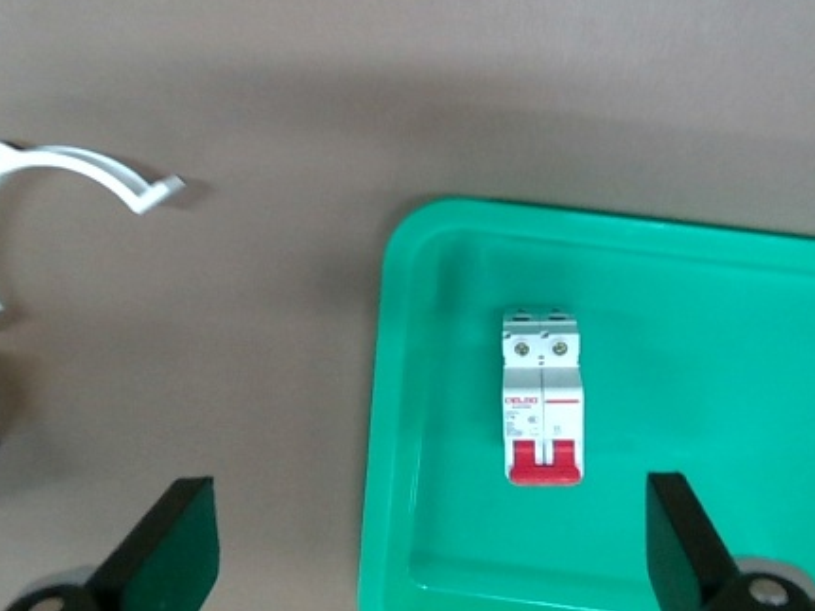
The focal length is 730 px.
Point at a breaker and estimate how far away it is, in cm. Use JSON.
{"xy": [545, 401], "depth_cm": 32.1}
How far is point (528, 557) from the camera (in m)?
0.412
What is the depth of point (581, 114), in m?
0.351
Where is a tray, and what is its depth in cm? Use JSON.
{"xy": [778, 369], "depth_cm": 37.6}
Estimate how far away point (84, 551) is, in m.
0.431
